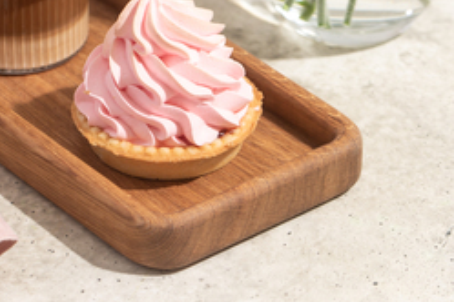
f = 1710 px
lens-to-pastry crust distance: 0.71 m
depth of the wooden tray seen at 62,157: 0.72 m
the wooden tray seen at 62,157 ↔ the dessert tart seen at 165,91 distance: 0.05 m
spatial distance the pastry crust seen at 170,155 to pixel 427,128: 0.14 m
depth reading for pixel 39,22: 0.79 m
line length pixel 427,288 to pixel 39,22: 0.21 m
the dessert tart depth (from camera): 0.71 m
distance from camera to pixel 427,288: 0.69 m
